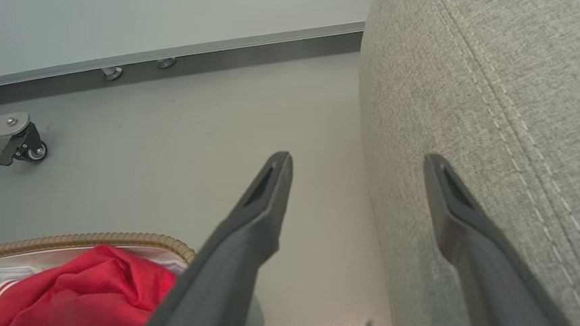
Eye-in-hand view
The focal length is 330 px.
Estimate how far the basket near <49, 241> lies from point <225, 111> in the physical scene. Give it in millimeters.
326 mm
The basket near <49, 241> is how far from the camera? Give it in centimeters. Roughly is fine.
35 cm
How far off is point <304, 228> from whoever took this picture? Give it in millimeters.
459 mm
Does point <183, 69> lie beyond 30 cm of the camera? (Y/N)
Y
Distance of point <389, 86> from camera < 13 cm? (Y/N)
N
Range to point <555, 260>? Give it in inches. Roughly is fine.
4 in
